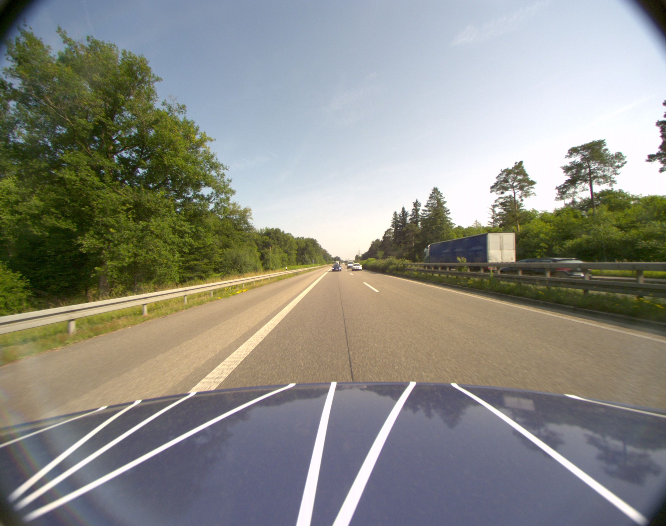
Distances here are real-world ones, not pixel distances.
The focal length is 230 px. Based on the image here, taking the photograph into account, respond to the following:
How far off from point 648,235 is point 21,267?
6136 cm

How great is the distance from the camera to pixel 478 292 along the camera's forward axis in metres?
11.1

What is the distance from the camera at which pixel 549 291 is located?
7.87 metres

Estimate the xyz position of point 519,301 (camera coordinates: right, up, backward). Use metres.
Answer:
(6.79, -1.31, -8.60)

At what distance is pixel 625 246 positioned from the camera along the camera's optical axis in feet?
86.3

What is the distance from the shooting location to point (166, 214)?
54.9 feet

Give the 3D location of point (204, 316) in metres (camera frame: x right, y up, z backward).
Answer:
(-4.44, -1.74, -7.99)

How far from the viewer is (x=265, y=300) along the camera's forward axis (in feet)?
37.2

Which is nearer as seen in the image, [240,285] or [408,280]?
[240,285]

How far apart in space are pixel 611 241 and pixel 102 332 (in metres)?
44.3

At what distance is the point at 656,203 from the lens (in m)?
31.3

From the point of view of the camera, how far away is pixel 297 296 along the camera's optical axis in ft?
40.1

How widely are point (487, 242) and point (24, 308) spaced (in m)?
33.2

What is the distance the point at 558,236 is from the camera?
38441 millimetres

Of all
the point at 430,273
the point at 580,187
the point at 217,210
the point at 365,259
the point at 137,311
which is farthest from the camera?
the point at 365,259

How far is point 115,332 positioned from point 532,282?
13640mm

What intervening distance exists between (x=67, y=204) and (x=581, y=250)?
172ft

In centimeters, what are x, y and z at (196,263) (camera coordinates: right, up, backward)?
(-1510, 26, -2554)

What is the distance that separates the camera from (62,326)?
505 centimetres

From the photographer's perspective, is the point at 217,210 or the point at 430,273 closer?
the point at 430,273

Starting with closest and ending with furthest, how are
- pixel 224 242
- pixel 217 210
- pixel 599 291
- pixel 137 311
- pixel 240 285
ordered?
1. pixel 599 291
2. pixel 137 311
3. pixel 240 285
4. pixel 217 210
5. pixel 224 242

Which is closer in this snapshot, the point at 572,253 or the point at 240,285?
the point at 240,285

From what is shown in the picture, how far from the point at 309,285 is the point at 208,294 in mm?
7167
